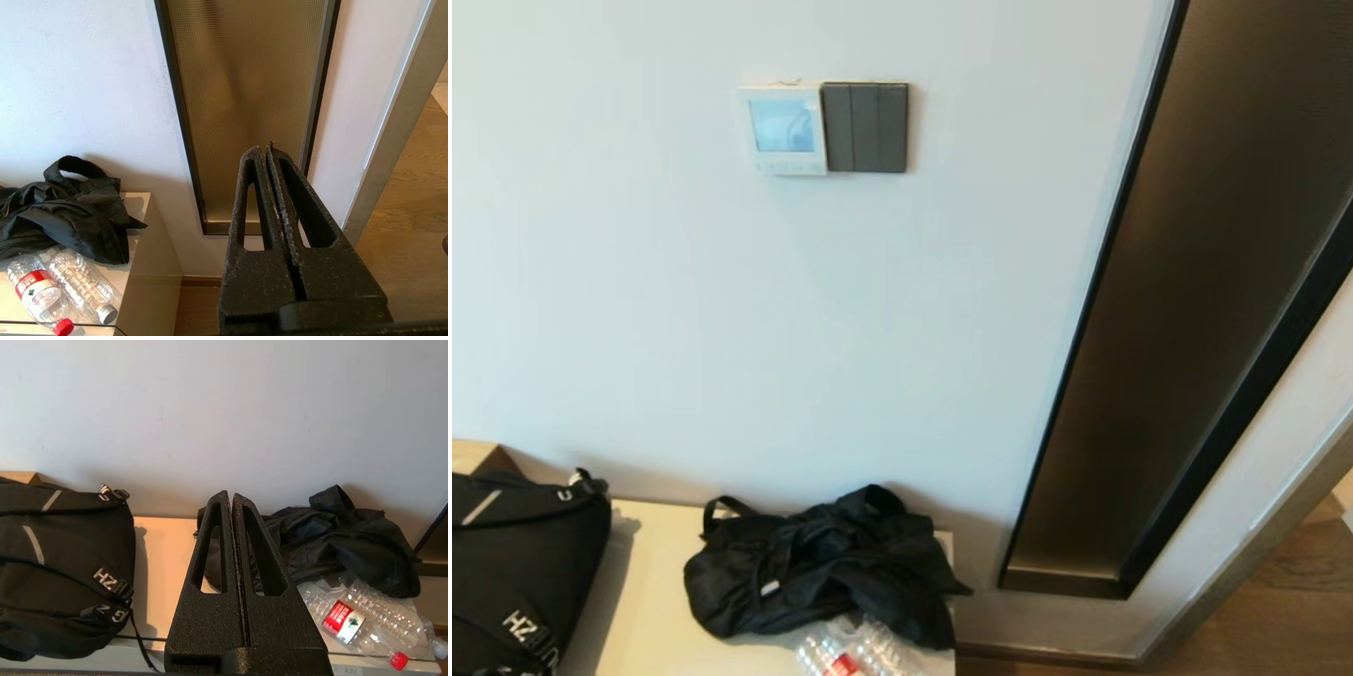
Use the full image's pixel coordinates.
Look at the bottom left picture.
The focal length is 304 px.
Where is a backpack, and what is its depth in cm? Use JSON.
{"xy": [14, 559], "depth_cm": 46.3}
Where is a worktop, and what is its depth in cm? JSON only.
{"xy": [161, 550], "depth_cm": 75.0}
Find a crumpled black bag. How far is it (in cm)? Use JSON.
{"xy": [340, 545], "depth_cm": 58.7}
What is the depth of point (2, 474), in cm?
74.5
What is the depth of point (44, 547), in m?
0.48
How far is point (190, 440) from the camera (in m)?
0.65
